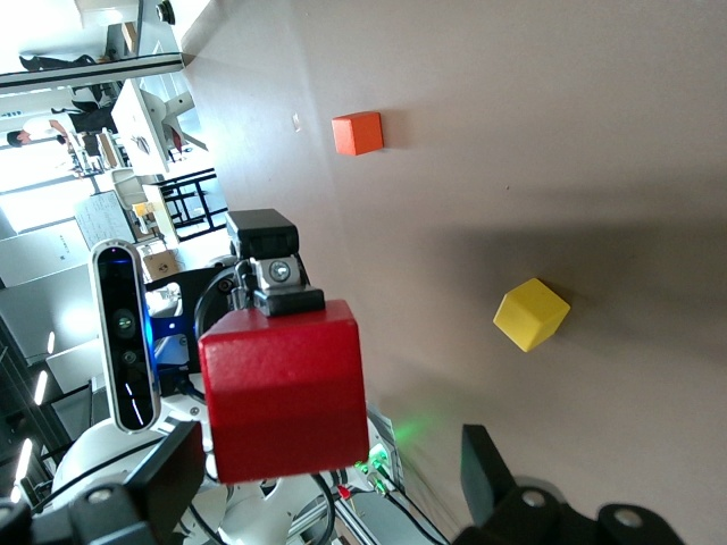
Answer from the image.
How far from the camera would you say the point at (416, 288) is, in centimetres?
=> roughly 67.3 centimetres
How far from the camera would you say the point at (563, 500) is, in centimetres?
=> roughly 55.8 centimetres
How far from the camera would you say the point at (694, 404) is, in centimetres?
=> roughly 37.3 centimetres
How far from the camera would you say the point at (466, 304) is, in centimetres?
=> roughly 58.4 centimetres
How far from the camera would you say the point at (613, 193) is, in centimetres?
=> roughly 36.5 centimetres
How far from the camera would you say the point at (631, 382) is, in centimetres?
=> roughly 41.7 centimetres
